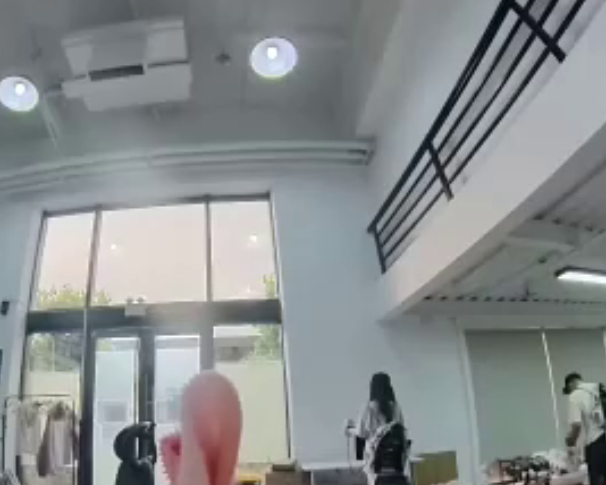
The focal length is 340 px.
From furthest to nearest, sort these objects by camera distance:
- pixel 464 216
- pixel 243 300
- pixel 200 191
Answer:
pixel 200 191, pixel 243 300, pixel 464 216

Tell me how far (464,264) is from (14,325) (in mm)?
5184

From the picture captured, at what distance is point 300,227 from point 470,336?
2.778 meters

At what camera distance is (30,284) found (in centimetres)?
388.5

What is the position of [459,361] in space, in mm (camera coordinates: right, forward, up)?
(2121, 4356, -1438)

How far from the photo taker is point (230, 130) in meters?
5.225

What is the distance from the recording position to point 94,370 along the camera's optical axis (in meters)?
3.538

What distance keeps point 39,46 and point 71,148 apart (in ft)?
5.189

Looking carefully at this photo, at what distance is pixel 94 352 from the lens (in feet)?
11.993

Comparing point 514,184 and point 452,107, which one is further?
point 452,107

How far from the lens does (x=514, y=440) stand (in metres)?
4.047

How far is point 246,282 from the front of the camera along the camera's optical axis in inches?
182.00

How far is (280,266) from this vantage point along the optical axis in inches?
179.80

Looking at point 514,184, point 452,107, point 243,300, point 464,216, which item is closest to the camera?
point 514,184

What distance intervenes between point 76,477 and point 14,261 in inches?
124.52

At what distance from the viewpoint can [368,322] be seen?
14.270 ft

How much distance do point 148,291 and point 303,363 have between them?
7.435ft

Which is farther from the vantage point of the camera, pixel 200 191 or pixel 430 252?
pixel 200 191

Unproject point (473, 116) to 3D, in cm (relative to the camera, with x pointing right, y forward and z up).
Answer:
(151.0, 312.6, 114.9)

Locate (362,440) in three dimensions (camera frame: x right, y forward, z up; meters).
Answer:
(0.654, 2.991, -1.844)

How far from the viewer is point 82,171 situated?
4371mm

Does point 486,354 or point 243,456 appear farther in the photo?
point 486,354

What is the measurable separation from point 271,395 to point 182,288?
184.6 cm
